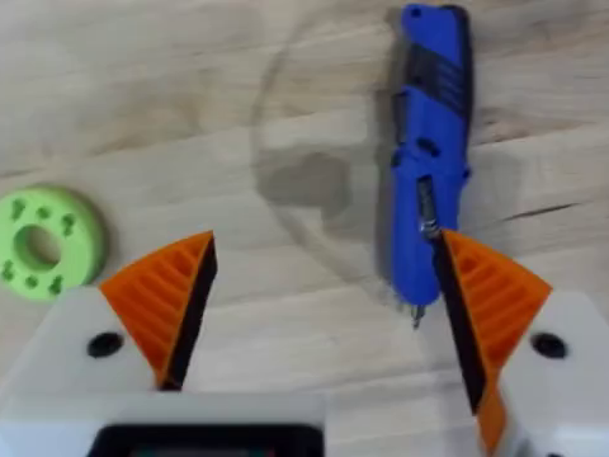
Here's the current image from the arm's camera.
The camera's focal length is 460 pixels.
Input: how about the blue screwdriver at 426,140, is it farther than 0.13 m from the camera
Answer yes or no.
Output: Yes
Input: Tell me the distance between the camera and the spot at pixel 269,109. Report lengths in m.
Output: 0.339 m
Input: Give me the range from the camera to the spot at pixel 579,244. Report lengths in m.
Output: 0.348 m
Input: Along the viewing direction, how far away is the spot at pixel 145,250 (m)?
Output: 0.375 m
